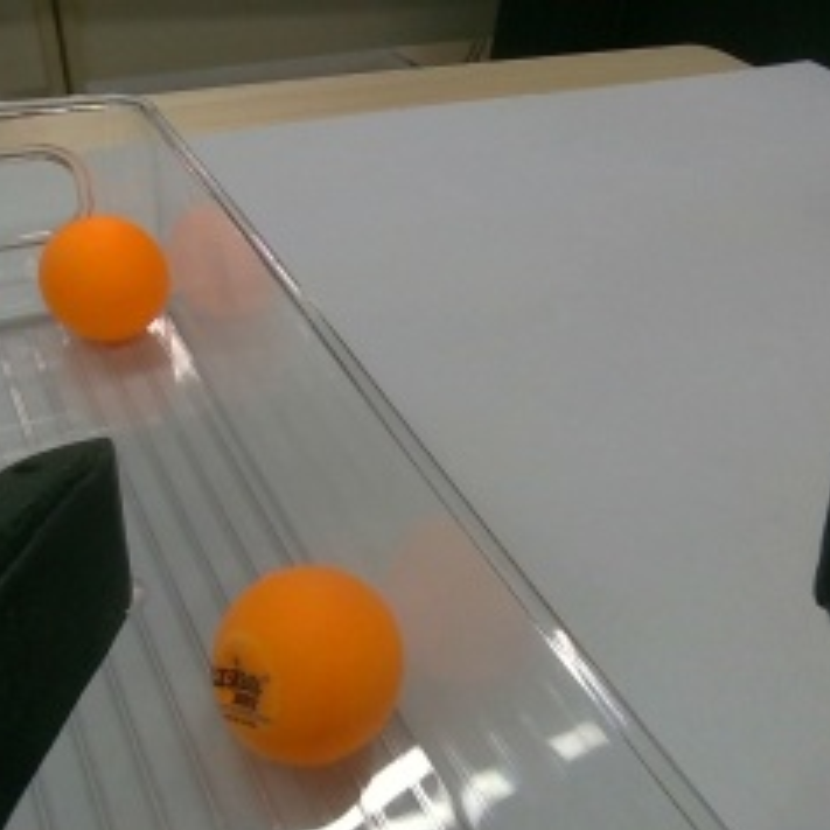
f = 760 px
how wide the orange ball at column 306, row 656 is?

about 3.7 cm

